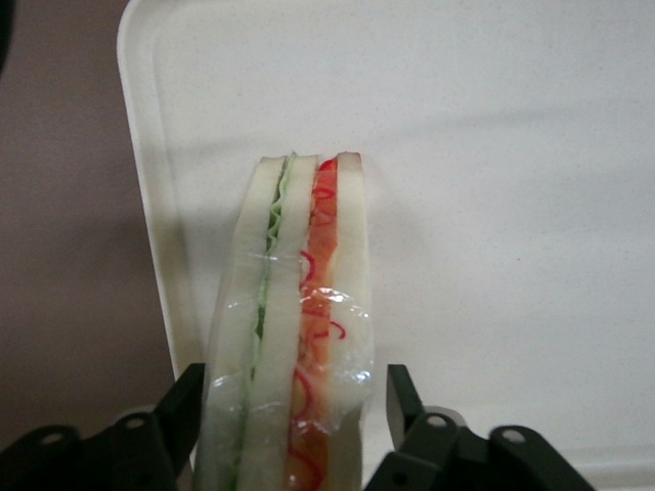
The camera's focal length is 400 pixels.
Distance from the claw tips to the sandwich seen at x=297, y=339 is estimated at 40 mm.
